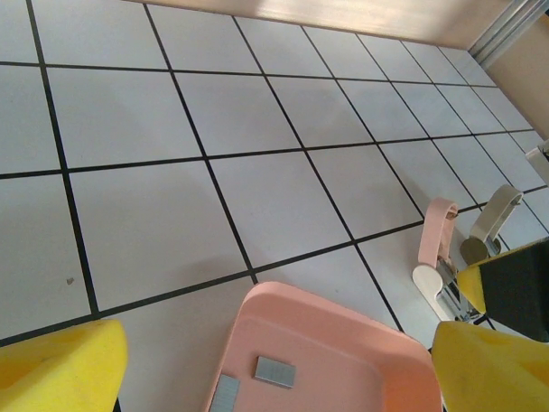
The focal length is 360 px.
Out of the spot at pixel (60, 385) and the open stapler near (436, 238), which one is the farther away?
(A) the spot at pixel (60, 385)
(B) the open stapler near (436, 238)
(B) the open stapler near (436, 238)
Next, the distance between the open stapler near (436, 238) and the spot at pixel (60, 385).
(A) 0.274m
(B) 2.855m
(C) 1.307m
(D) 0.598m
(A) 0.274m
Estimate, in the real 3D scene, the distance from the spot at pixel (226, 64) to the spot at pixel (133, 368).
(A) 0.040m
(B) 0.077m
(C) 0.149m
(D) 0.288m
(D) 0.288m
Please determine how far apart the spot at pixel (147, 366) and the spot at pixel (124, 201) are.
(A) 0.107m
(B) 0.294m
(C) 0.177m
(A) 0.107m
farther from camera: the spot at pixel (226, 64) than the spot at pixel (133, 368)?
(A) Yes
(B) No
(A) Yes
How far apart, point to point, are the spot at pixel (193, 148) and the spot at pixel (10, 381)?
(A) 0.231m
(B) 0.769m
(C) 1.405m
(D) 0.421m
(A) 0.231m
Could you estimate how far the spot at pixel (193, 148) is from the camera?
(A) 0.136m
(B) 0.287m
(B) 0.287m
